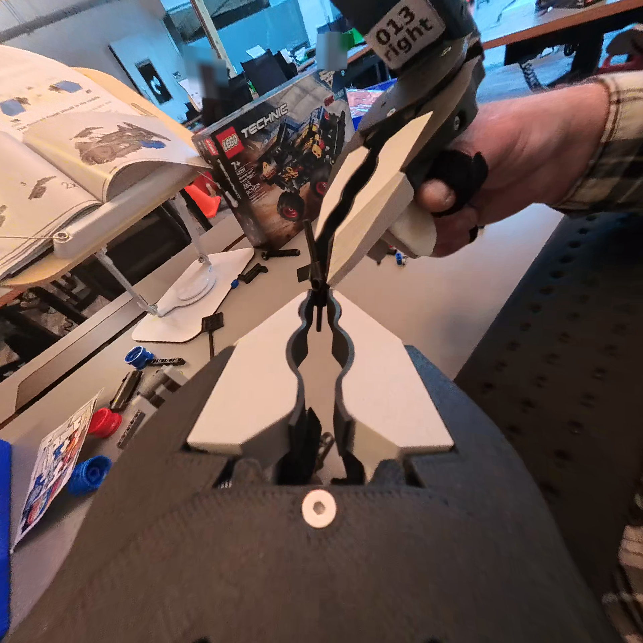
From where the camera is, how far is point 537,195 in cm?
19.6

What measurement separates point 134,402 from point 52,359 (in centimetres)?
47.3

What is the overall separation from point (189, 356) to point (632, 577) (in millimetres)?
417

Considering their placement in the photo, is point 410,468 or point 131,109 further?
point 131,109

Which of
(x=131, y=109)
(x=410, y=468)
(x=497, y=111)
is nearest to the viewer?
(x=410, y=468)

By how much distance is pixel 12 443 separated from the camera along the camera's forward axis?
38.3cm

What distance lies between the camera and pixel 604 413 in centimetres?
15.9

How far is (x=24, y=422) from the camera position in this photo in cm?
40.6

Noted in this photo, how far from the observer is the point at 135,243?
129.2cm

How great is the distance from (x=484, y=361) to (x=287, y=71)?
170.96 inches

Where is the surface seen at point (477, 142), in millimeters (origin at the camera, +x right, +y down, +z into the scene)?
(92, -105, 158)

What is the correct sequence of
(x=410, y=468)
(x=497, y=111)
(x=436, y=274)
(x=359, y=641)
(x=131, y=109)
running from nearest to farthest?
(x=359, y=641) → (x=410, y=468) → (x=497, y=111) → (x=436, y=274) → (x=131, y=109)

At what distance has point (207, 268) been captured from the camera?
51.9 cm

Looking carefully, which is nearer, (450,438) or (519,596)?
(519,596)

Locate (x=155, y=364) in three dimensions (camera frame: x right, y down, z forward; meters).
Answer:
(-0.233, 0.060, 0.379)

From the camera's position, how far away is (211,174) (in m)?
0.423

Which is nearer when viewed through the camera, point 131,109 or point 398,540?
point 398,540

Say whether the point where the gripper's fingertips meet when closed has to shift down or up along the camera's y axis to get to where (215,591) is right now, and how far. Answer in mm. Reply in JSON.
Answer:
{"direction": "down", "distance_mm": 56}

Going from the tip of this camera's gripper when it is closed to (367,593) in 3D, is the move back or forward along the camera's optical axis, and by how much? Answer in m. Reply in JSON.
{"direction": "back", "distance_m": 0.112}

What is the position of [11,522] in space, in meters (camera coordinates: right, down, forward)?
(-0.335, 0.217, 0.291)

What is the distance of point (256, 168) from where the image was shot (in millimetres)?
407

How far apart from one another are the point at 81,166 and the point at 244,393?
1.332 feet

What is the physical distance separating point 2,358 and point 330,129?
258.0 centimetres

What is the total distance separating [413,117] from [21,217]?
0.394 m

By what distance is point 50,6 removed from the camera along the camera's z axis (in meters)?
4.596

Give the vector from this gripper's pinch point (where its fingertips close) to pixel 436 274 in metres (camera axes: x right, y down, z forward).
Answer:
(0.132, -0.039, 0.159)

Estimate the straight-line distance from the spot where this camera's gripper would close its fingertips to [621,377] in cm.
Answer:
19.4
